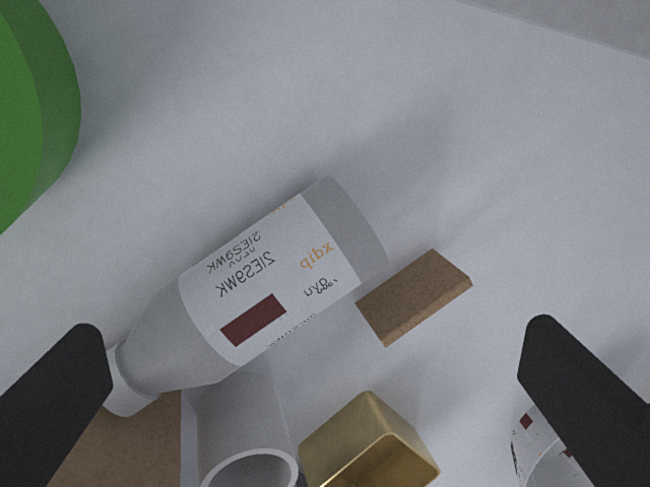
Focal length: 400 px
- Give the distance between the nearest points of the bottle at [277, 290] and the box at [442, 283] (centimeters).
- about 3.4 centimetres
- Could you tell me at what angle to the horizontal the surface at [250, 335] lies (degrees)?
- about 4°
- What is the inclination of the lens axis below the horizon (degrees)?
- about 59°
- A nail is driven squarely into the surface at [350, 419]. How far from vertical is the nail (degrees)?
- about 90°
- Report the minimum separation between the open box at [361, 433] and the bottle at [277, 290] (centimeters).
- about 10.1 centimetres
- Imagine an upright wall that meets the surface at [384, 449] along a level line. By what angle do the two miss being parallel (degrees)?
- about 90°
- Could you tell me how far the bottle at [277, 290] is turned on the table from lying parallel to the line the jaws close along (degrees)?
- about 30°
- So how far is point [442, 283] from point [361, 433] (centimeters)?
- about 11.0 centimetres
